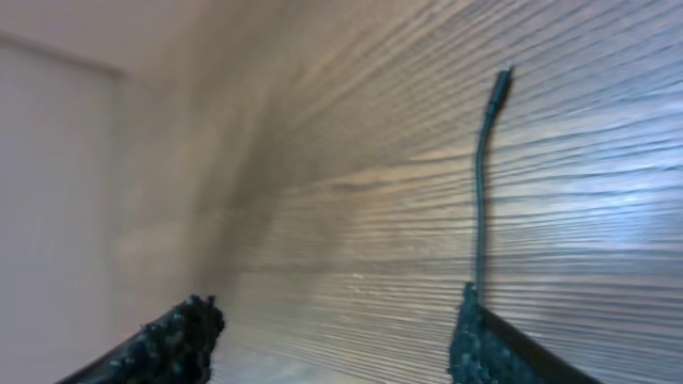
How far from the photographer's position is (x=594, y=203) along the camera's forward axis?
177mm

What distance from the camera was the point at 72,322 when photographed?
0.713 meters

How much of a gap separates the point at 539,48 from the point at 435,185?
0.101 meters

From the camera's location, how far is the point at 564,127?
0.619 feet

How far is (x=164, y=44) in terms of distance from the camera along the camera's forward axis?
63.5 centimetres

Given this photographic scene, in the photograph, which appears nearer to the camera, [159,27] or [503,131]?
[503,131]

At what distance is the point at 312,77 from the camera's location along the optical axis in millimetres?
338

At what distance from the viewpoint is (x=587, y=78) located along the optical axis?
0.183 m

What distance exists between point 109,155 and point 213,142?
49.7 cm

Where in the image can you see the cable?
(478,203)

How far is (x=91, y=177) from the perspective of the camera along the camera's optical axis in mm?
774

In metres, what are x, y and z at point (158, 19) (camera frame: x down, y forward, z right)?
(-0.312, 0.627, -0.329)

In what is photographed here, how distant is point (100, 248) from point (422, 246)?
2.611 feet

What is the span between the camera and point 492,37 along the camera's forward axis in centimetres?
22.0

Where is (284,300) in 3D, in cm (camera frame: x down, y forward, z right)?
(10.8, 34.1, -5.3)

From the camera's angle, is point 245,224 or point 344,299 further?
point 245,224

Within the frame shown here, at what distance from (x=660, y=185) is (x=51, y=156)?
0.949m

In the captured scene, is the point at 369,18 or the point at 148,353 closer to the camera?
the point at 148,353
